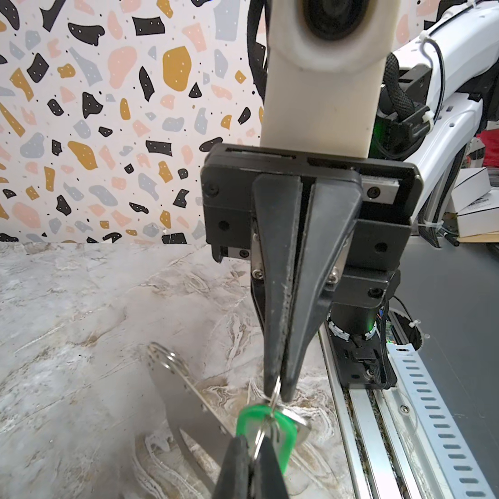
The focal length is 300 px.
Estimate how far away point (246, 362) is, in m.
0.409
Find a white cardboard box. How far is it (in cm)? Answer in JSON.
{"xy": [484, 217], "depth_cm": 64.9}
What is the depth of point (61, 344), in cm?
43.0
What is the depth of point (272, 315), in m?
0.107
